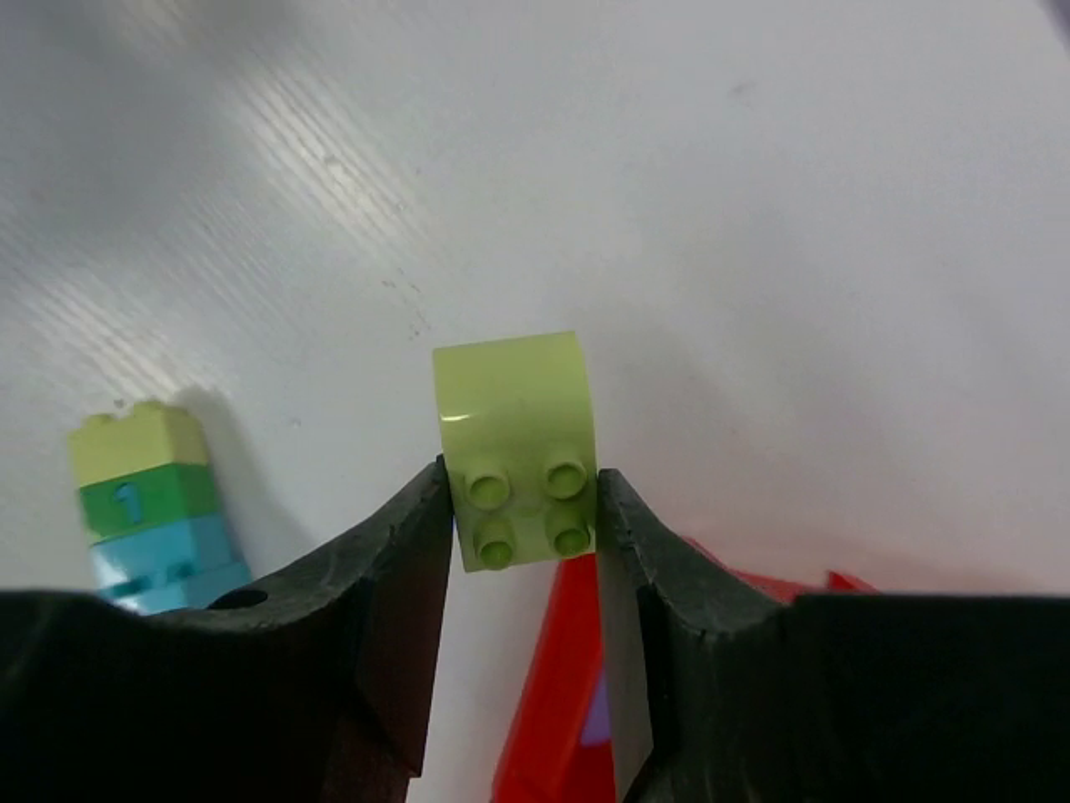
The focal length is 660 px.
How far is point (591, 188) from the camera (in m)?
0.281
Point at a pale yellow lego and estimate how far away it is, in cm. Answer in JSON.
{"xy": [157, 434], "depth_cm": 22.7}
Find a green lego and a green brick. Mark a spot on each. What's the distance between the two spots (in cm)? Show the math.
Green lego: pixel (514, 397), depth ≈ 14.0 cm
Green brick: pixel (173, 492), depth ≈ 22.3 cm
Gap across the image ≈ 12.5 cm
Depth gap = 22.3 − 14.0 = 8.3 cm
Distance = √(gap across the image² + depth gap²) = √(12.5² + 8.3²) = 15.0 cm
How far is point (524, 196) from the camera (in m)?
0.275
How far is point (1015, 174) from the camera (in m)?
0.326
